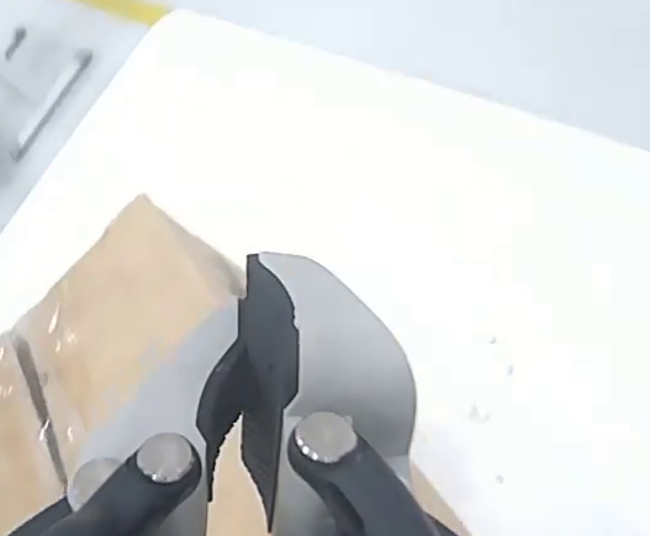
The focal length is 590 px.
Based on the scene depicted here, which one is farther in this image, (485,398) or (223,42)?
(223,42)

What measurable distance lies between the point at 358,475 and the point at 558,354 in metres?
0.311

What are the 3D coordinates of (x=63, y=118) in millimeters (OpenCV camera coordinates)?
(-963, -546, 2083)

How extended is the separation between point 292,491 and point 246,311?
0.042m

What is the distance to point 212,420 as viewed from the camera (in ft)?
0.318

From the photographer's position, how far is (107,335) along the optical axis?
1.035ft

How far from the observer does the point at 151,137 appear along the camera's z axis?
0.672 m

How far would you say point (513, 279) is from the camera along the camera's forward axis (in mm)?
394

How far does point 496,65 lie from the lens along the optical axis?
4.199 ft

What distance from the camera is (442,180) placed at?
45.5cm

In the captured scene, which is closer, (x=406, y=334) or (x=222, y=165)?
(x=406, y=334)

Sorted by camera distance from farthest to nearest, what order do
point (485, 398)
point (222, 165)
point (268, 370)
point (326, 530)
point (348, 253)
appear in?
1. point (222, 165)
2. point (348, 253)
3. point (485, 398)
4. point (268, 370)
5. point (326, 530)

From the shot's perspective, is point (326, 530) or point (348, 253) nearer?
point (326, 530)

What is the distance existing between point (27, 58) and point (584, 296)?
2728 mm

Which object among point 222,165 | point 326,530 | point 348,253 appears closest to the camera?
point 326,530

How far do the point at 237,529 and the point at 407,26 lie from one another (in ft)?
4.656

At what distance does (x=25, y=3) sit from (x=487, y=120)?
10.025 feet

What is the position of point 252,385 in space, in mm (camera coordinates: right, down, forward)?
(-15, 22, 112)

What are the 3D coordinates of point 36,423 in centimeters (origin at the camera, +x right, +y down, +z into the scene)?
(-16.7, 8.9, 31.8)

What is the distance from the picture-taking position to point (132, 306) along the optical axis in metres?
0.316

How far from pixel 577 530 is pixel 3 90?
2791 millimetres

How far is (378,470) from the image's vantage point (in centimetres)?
8.2

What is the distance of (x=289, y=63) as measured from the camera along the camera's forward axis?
601mm
